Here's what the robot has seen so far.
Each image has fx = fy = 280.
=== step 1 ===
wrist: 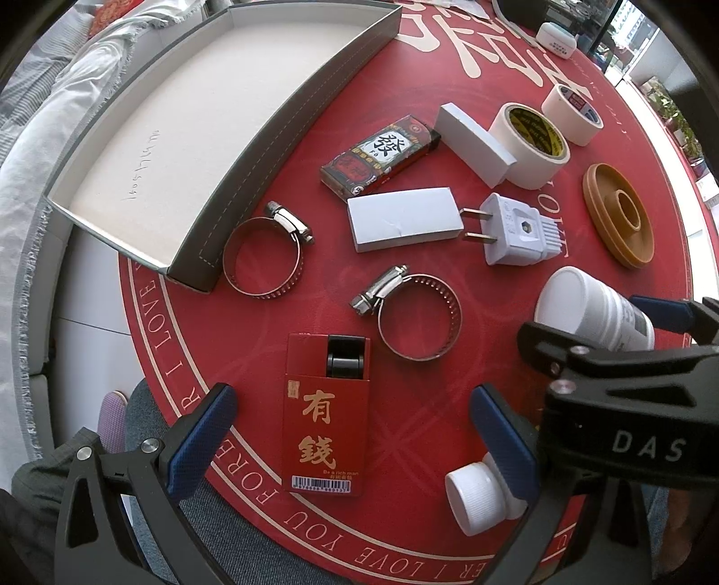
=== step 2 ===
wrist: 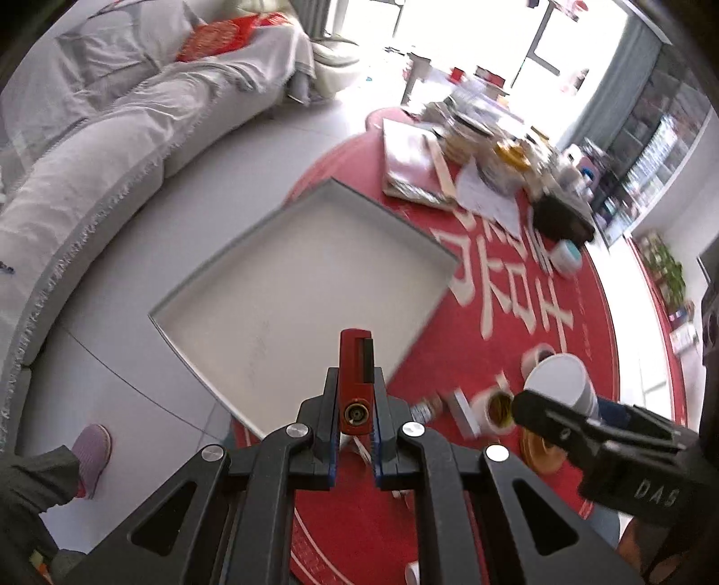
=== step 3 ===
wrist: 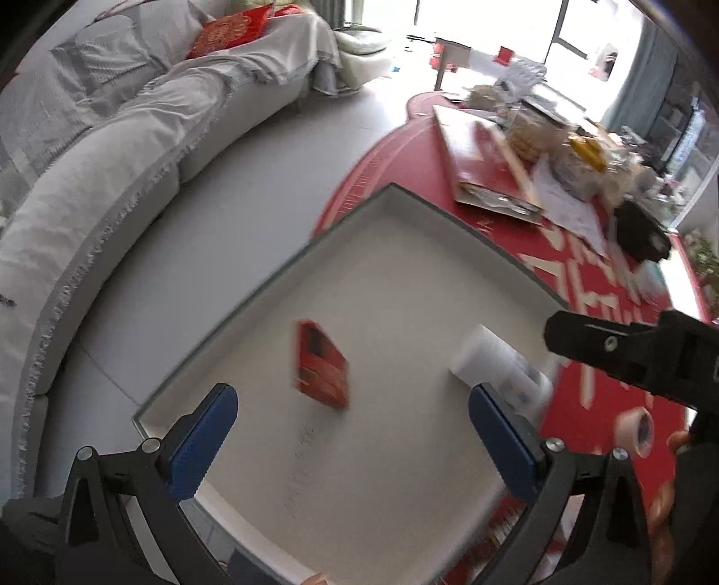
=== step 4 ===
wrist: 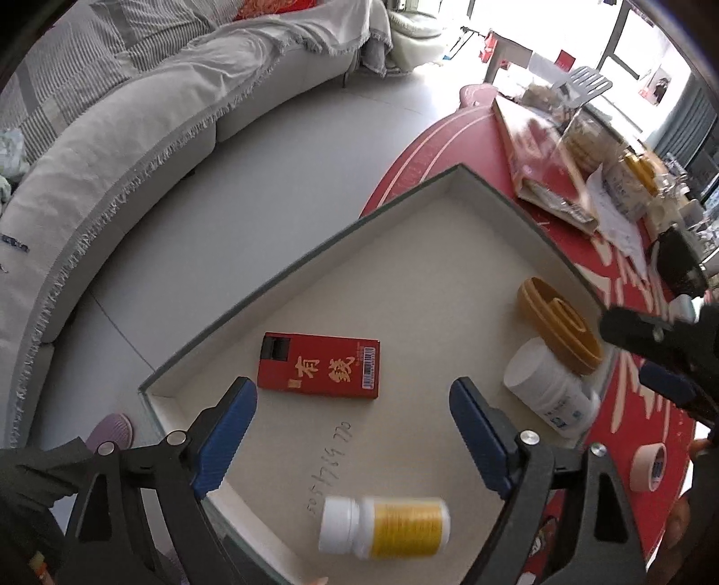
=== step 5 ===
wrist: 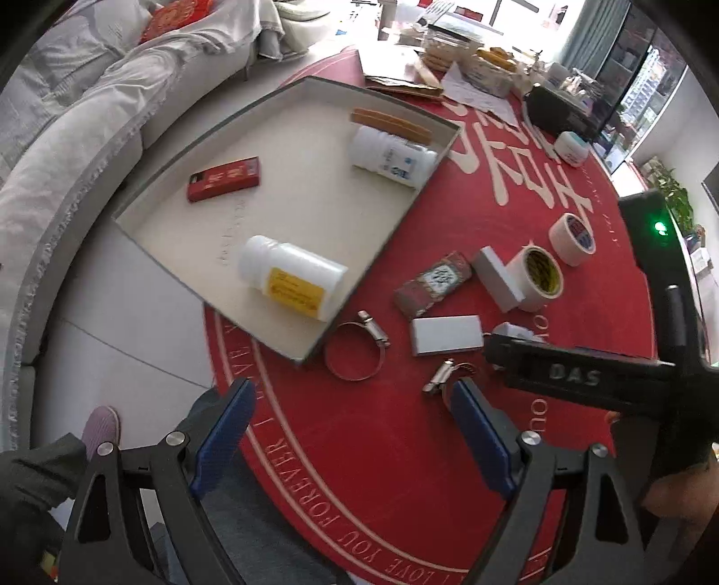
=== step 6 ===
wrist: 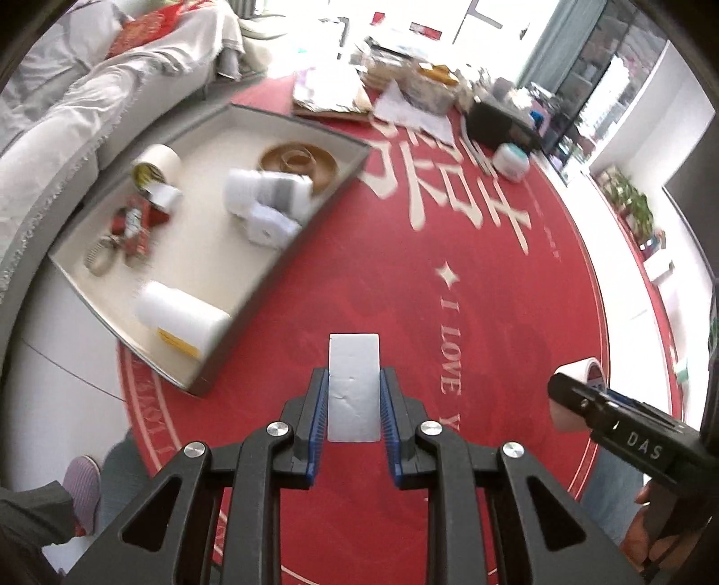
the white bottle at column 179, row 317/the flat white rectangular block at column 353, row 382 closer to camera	the flat white rectangular block
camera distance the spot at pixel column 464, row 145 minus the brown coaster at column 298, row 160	6.1 inches
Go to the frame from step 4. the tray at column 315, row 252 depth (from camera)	6.3 inches
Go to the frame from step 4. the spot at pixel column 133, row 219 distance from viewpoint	21.4 inches
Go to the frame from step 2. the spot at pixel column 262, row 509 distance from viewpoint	1.7 inches
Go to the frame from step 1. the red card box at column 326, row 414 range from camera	3.9 inches
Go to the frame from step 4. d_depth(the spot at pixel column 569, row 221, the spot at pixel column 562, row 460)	6.5 inches
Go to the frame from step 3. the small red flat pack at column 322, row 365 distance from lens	5.3 inches
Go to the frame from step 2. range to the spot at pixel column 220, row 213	35.7 inches
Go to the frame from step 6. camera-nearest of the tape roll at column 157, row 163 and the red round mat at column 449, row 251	the tape roll
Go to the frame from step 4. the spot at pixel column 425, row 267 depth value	7.6 inches
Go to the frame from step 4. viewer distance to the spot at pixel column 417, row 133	40.0 inches
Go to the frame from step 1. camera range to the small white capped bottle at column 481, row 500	3.0 inches
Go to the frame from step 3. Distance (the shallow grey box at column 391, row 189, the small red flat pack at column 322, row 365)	7.4 inches
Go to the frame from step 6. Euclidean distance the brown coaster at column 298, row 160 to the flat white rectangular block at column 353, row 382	9.3 inches
